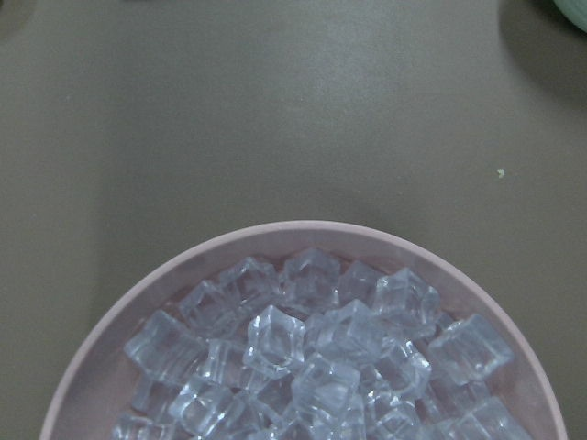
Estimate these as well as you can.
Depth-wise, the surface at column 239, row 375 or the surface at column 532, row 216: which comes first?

The surface at column 239, row 375.

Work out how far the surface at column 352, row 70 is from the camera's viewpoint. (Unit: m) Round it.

0.28 m.

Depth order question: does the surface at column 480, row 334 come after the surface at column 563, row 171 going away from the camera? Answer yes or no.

No.

